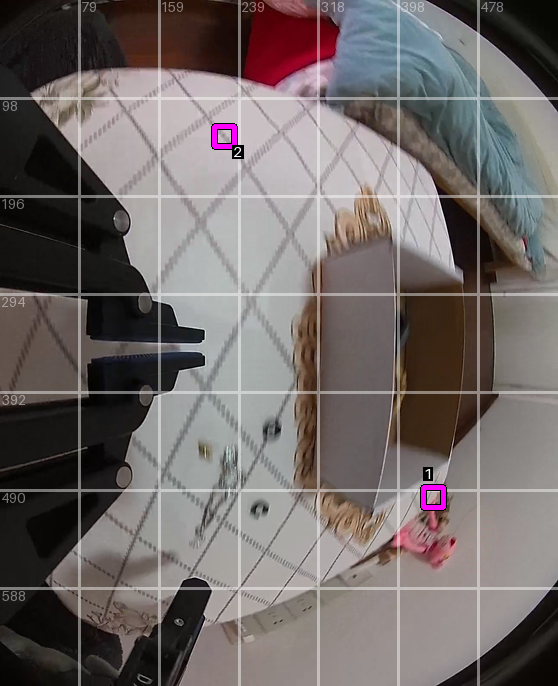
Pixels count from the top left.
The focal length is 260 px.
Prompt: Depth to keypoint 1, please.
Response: 32.4 centimeters

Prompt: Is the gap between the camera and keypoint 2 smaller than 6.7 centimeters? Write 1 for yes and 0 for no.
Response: 0

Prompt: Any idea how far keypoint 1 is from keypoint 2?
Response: 55.3 centimeters

